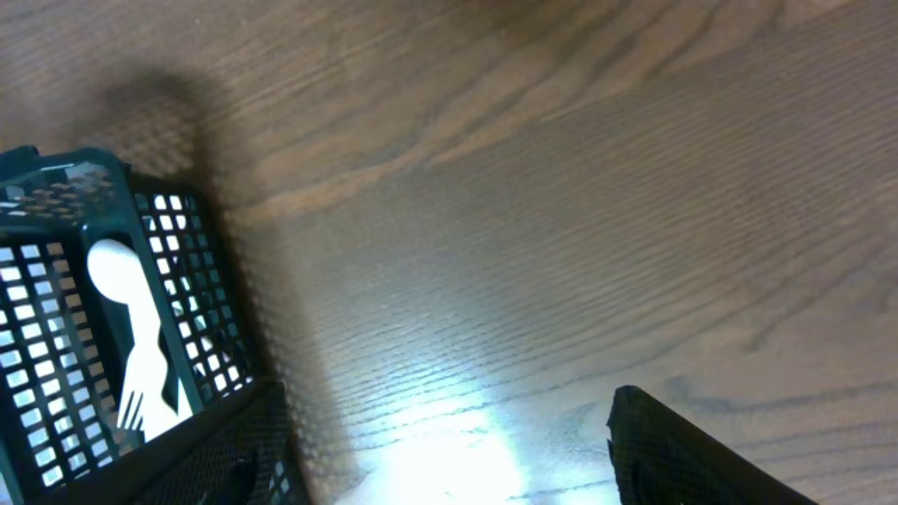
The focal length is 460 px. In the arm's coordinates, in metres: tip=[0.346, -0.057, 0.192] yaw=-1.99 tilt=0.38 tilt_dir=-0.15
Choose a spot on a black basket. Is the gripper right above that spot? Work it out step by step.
Black basket: at (76, 201)
Spot straight below the gripper: (479, 283)
Error right in the image: about -0.247 m
Error up in the image: about 0.052 m
Image right, in the arm's axes = (cos(yaw), sin(yaw)) = (cos(-1.99), sin(-1.99)) = (-0.407, -0.913)
Image up, in the arm's axes = (-sin(yaw), cos(yaw)) = (0.913, -0.407)
Move = error right * image right + error up * image up = -0.247 * (-0.407, -0.913) + 0.052 * (0.913, -0.407) = (0.148, 0.204) m
Goal = tip + move = (0.346, -0.057) + (0.148, 0.204) = (0.494, 0.147) m
Distance to move = sqrt(0.148^2 + 0.204^2) = 0.252 m
Lined up (within 0.02 m)? 0.252 >= 0.02, so no
